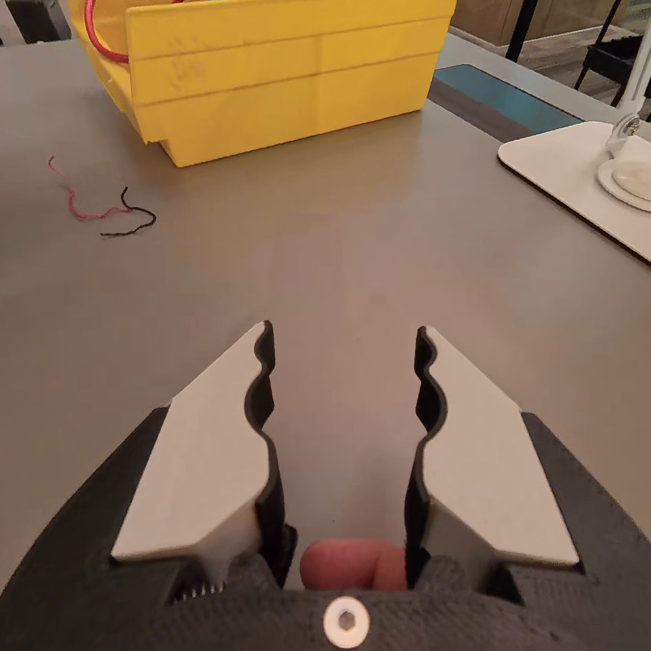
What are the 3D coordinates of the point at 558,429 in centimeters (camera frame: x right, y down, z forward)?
(12.1, 5.5, 18.2)

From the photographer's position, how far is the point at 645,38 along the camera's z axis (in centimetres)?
30.5

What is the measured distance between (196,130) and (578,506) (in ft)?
1.15

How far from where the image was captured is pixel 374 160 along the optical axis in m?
0.36

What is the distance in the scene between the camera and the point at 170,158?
336mm

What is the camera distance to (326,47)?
1.075 ft

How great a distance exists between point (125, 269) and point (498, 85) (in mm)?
473

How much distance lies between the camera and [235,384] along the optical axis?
0.10m

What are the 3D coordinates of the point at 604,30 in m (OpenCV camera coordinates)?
(1.067, -1.100, 1.506)

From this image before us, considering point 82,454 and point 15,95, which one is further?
point 15,95

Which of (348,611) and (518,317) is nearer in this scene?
(348,611)

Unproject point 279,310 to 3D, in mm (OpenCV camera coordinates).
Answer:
(-27, -7, 235)

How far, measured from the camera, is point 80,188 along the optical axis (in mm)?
316

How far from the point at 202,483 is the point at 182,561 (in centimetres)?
1.5

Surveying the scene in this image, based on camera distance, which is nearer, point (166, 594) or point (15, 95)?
point (166, 594)

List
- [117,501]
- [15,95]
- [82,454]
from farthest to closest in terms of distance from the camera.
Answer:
[15,95] > [82,454] > [117,501]

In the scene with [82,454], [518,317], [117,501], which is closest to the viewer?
[117,501]

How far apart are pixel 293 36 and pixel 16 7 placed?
0.53m

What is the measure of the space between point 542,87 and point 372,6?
281 mm

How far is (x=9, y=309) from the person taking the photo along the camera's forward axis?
0.23 metres

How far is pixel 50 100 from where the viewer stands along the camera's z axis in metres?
0.41

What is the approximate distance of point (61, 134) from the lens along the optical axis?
0.37 m

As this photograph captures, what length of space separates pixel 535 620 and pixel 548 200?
0.35 meters
